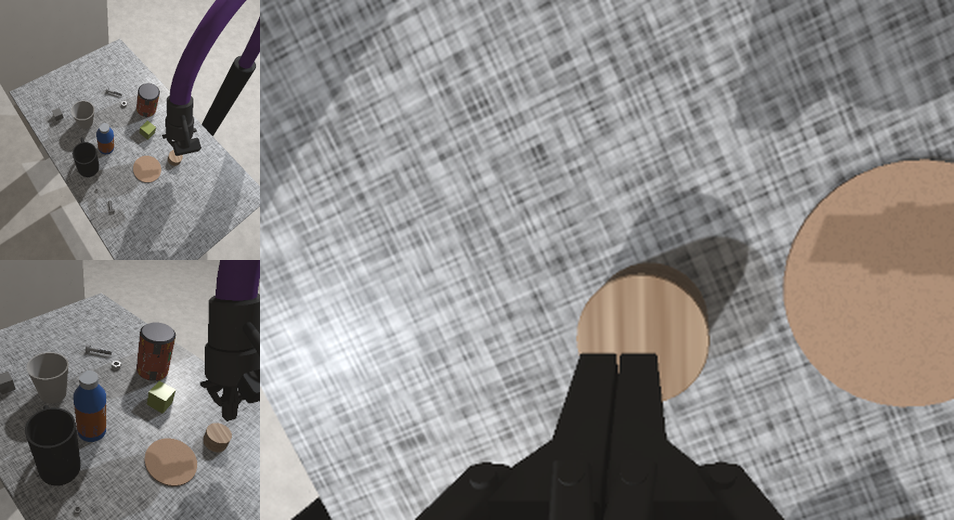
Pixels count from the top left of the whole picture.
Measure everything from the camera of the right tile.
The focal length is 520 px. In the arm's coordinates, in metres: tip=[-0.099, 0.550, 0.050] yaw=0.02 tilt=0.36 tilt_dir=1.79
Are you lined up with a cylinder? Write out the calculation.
Cylinder: pixel (649, 321)
Going straight down, the gripper lands at: (641, 325)
Gap right in the image: about 0.003 m
Gap up in the image: about 0.001 m
Image right, in the arm's axes = (cos(yaw), sin(yaw)) = (cos(0.02), sin(0.02)) = (1.000, 0.020)
Image up, in the arm's axes = (-sin(yaw), cos(yaw)) = (-0.020, 1.000)
Move = gap right * image right + gap up * image up = 0.003 * (1.000, 0.020) + 0.001 * (-0.020, 1.000) = (0.003, 0.001) m
New position = tip + move = (-0.099, 0.550) + (0.003, 0.001) = (-0.096, 0.551) m
Distance to move = sqrt(0.003^2 + 0.001^2) = 0.003 m
Lined up (within 0.02 m)? 0.003 < 0.02, so yes
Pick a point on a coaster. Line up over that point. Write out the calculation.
Coaster: pixel (914, 282)
Going straight down, the gripper lands at: (641, 325)
Gap right in the image: about 0.099 m
Gap up in the image: about 0.012 m
Image right, in the arm's axes = (cos(yaw), sin(yaw)) = (cos(0.02), sin(0.02)) = (1.000, 0.020)
Image up, in the arm's axes = (-sin(yaw), cos(yaw)) = (-0.020, 1.000)
Move = gap right * image right + gap up * image up = 0.099 * (1.000, 0.020) + 0.012 * (-0.020, 1.000) = (0.099, 0.014) m
New position = tip + move = (-0.099, 0.550) + (0.099, 0.014) = (0.000, 0.564) m
Distance to move = sqrt(0.099^2 + 0.014^2) = 0.100 m
Lined up to begin with (within 0.02 m)? 0.100 >= 0.02, so no
